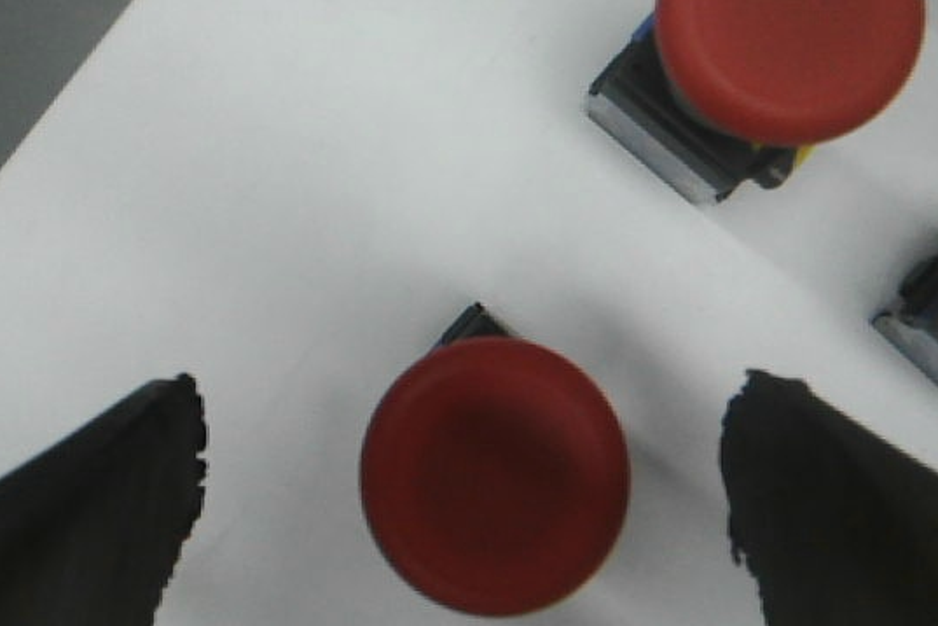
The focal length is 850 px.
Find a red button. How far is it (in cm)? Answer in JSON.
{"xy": [790, 0], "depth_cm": 12.4}
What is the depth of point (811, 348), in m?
0.19
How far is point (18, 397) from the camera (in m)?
0.20
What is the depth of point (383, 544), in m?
0.12
